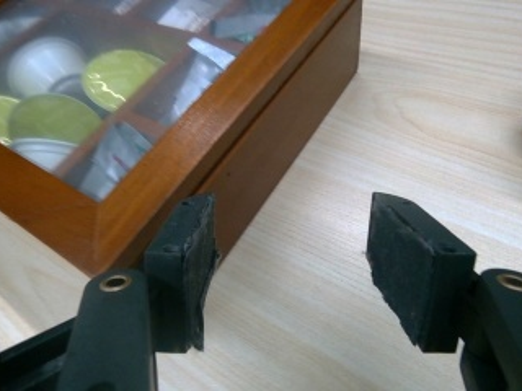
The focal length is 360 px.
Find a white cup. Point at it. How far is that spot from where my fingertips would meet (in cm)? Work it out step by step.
Where the fingertips would meet: at (290, 215), depth ≈ 11.2 cm
White cup: at (48, 61), depth ≈ 21.5 cm
Forward = object depth - fingertip depth = 21.5 - 11.2 = 10.3 cm
Right of the fingertips ≈ -13.9 cm
Down from the fingertips ≈ -8.9 cm
Straight-line distance = √(forward² + right² + down²) = √(10.3² + (-13.9)² + (-8.9)²) = 19.5 cm
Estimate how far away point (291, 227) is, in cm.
18.0
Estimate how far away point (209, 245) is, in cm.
9.3
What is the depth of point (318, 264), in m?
0.166
